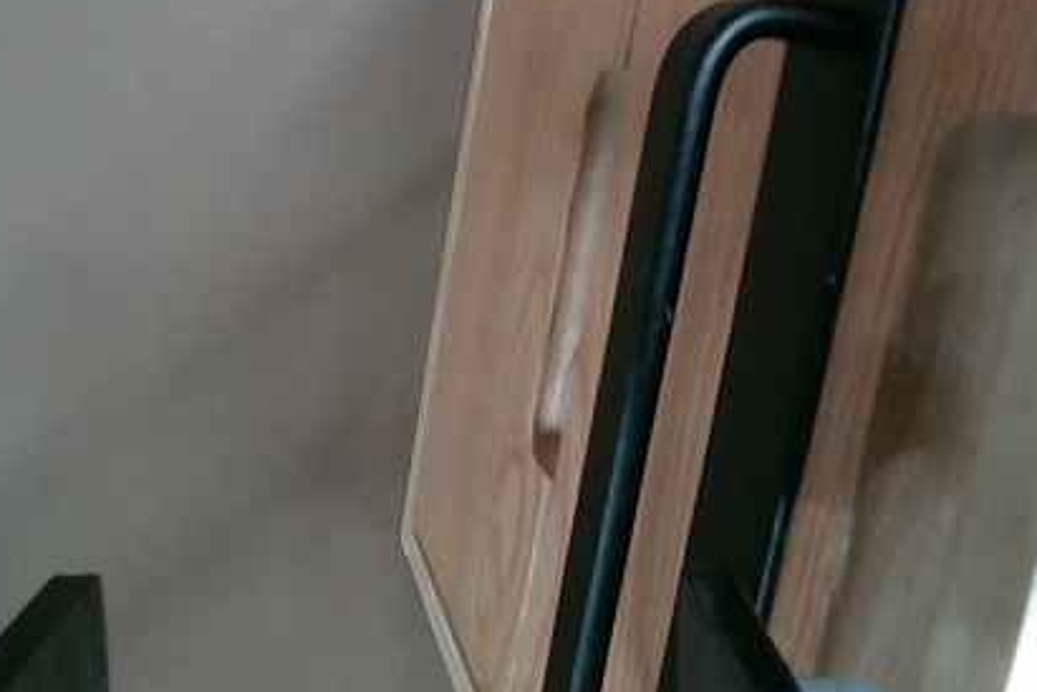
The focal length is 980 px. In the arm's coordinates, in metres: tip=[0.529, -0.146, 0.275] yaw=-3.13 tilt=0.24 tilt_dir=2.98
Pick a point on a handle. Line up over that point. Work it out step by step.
Handle: at (836, 29)
Spot straight below the gripper: (282, 232)
Gap right in the image ≈ 0.081 m
Gap up in the image ≈ 0.082 m
Image right, in the arm's axes = (cos(yaw), sin(yaw)) = (cos(-3.13), sin(-3.13)) = (-1.000, -0.012)
Image up, in the arm's axes = (-sin(yaw), cos(yaw)) = (0.012, -1.000)
Move = gap right × image right + gap up × image up = 0.081 × (-1.000, -0.012) + 0.082 × (0.012, -1.000) = (-0.080, -0.083) m
New position = tip + move = (0.529, -0.146) + (-0.080, -0.083) = (0.449, -0.229) m
Length of the move = √((-0.080)² + (-0.083)²) = 0.115 m
Already lined up (within 0.02 m)? 0.115 ≥ 0.02, so no
